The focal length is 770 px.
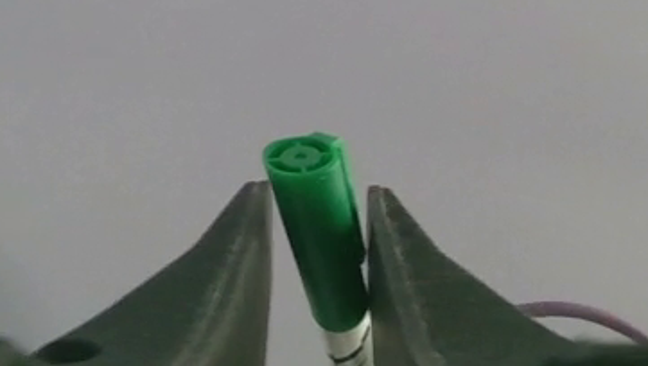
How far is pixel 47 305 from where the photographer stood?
2.915 feet

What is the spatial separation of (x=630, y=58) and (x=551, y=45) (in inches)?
3.16

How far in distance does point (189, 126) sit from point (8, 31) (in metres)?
0.25

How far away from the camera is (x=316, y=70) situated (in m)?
0.84

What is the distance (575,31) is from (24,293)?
0.67 metres

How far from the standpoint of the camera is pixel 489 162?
805 millimetres

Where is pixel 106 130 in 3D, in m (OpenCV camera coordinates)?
(-0.246, -0.062, 0.880)

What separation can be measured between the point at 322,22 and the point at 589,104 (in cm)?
29.6

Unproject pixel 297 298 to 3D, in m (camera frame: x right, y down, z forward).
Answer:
(-0.028, 0.121, 0.843)

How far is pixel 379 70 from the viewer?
2.709 feet

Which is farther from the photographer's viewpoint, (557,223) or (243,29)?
(243,29)

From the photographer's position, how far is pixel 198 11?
0.86 meters

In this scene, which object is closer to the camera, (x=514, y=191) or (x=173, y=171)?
(x=514, y=191)

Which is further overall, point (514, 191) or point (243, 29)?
point (243, 29)

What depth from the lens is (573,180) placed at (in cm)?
79.0

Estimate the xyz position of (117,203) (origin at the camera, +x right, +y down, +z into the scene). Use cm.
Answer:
(-23.1, 2.1, 87.7)

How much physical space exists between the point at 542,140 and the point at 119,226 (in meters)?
0.47

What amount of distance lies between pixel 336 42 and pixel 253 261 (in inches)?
29.43

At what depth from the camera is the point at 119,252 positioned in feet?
2.87

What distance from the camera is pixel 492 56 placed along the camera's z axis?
80.4 centimetres

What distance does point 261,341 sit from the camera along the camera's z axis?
10.9 cm
